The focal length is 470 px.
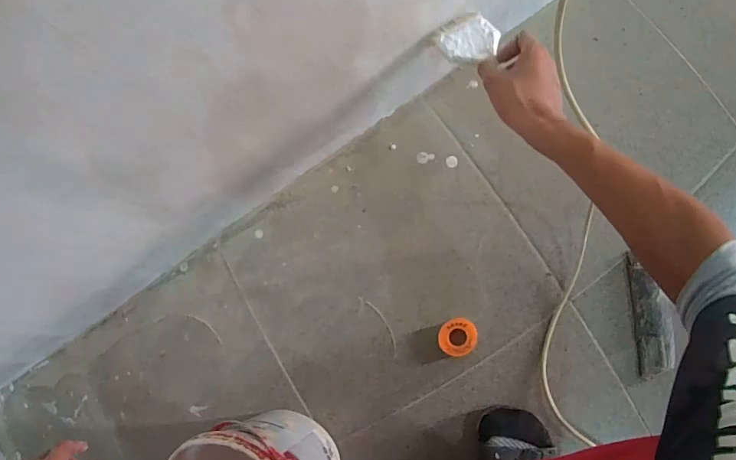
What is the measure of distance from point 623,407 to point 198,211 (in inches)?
26.14

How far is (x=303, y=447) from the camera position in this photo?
1.875 feet

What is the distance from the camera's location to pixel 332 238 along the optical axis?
69.5 cm

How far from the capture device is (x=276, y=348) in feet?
2.258

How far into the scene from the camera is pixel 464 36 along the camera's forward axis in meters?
0.527

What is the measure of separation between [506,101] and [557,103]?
0.052 m

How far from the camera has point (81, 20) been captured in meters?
0.269

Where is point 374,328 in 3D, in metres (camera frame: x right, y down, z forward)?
(0.010, 0.141, 0.664)

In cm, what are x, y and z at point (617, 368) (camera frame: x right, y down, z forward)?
(34.8, 20.4, 57.3)

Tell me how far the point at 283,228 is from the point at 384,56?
311mm

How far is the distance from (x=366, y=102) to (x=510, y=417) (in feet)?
1.532

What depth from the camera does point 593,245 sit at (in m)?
0.606

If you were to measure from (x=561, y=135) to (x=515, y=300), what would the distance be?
0.292 m

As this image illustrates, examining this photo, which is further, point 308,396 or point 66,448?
point 308,396

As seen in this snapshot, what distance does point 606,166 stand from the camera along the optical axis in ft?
1.211

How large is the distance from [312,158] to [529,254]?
344 mm

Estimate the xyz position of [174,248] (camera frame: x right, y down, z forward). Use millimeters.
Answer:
(-299, 34, 690)

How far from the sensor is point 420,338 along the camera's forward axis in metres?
0.646

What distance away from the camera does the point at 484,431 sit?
57.8 centimetres

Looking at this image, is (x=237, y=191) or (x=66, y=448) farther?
(x=237, y=191)
